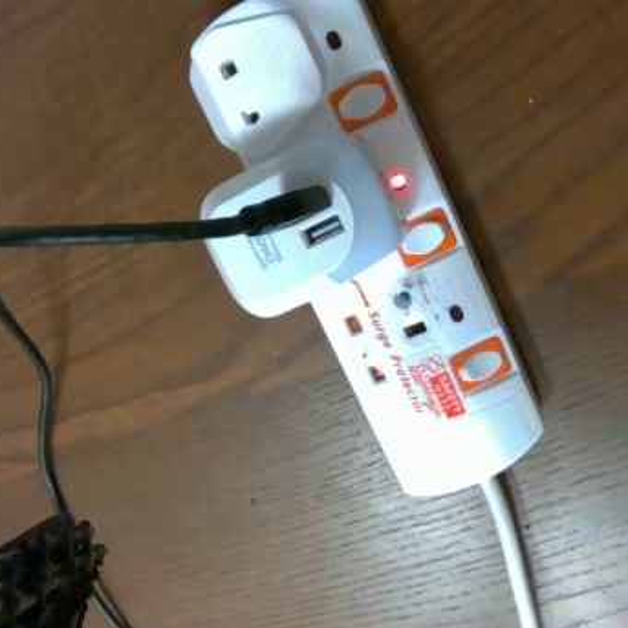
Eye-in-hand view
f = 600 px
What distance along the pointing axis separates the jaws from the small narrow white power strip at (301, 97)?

approx. 158 mm

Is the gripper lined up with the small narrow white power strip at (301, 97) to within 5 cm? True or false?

false

